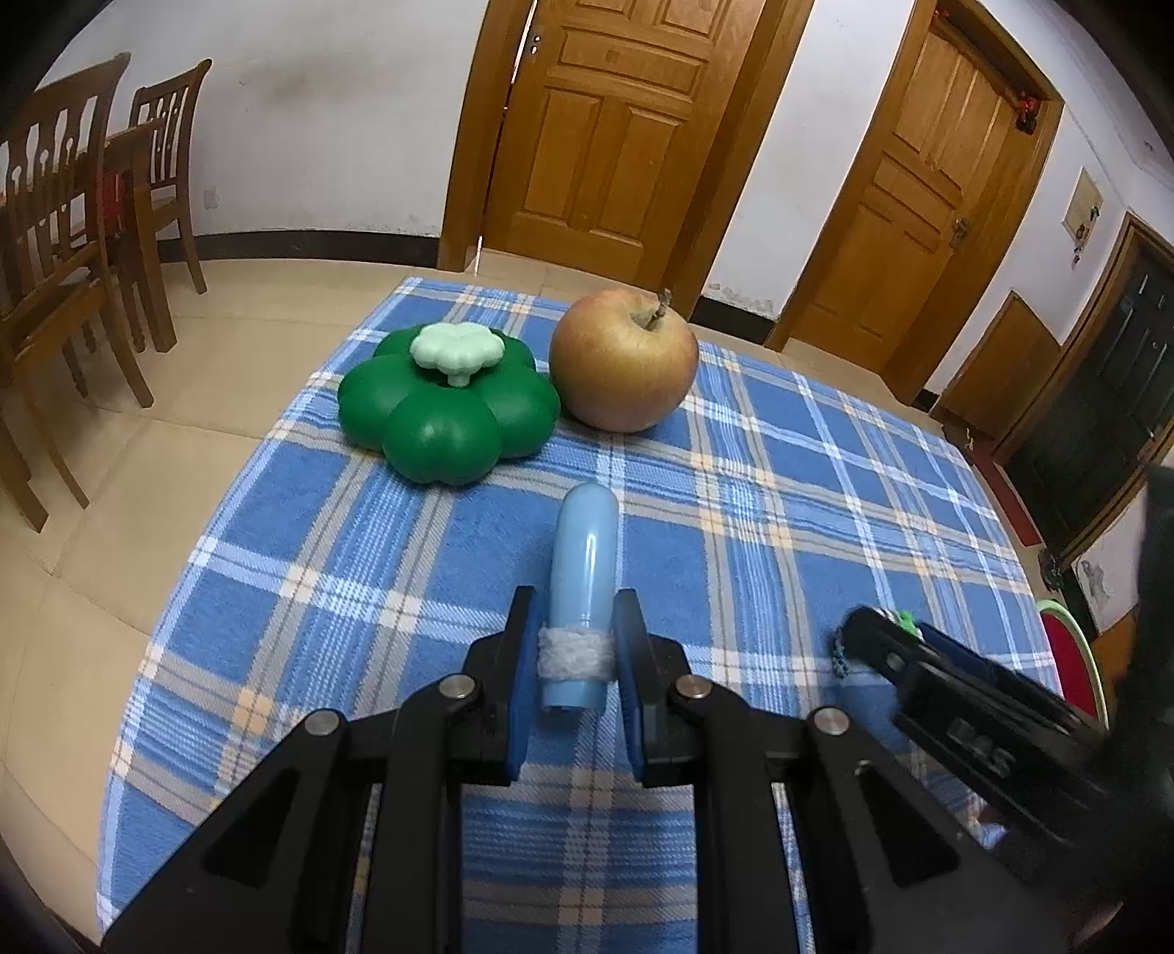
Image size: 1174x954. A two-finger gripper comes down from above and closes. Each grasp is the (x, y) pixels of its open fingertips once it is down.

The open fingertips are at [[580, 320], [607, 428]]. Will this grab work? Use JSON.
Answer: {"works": true}

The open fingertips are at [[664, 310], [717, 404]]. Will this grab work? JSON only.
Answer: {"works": false, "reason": "slips"}

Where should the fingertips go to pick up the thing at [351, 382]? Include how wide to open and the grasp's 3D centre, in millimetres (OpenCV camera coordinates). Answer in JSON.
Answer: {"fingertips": [[531, 335], [710, 370]], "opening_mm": 88, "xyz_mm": [20, -61, 201]}

